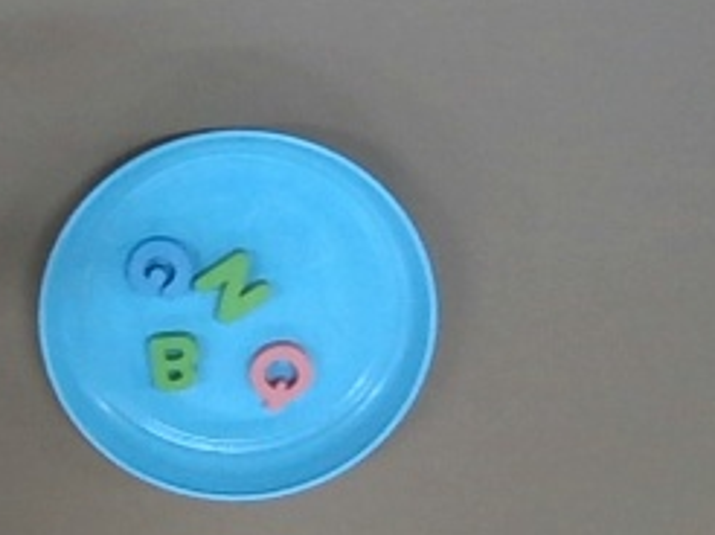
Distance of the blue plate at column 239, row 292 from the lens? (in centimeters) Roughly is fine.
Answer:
The camera is 57 cm from the blue plate at column 239, row 292.
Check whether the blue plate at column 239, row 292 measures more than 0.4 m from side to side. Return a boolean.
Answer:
False
